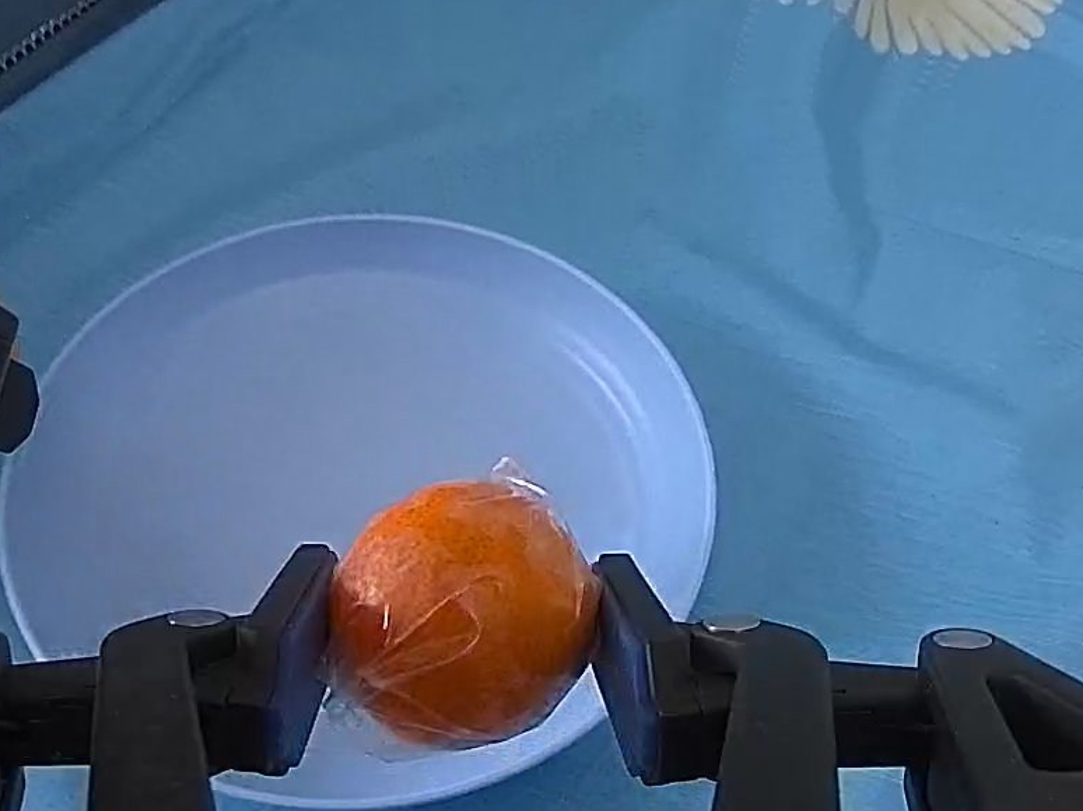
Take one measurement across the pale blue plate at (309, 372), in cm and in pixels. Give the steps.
Real span ≈ 19.4 cm
Edges: (21, 449), (697, 404)
Apparent span = √((697 − 21)² + (449 − 404)²) = 677 px
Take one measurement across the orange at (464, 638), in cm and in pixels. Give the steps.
Real span ≈ 3.2 cm
Edges: (464, 483), (464, 745)
Apparent span = 745 − 483 = 262 px
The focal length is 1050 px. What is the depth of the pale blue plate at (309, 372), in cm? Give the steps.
Distance from the camera = focal length × real span ÷ apparent span = 1050 × 19.4 ÷ 677 = 30.1 cm
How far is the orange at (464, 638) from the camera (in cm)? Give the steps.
Distance from the camera = focal length × real span ÷ apparent span = 1050 × 3.2 ÷ 262 = 12.8 cm
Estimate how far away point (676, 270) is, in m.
0.36
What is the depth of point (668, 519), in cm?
27.4
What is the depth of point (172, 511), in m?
0.29
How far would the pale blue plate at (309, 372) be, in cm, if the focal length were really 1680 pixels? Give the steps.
Distance from the camera = focal length × real span ÷ apparent span = 1680 × 19.4 ÷ 677 = 48.1 cm
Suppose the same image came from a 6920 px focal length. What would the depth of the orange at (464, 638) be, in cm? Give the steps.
Distance from the camera = focal length × real span ÷ apparent span = 6920 × 3.2 ÷ 262 = 84.5 cm
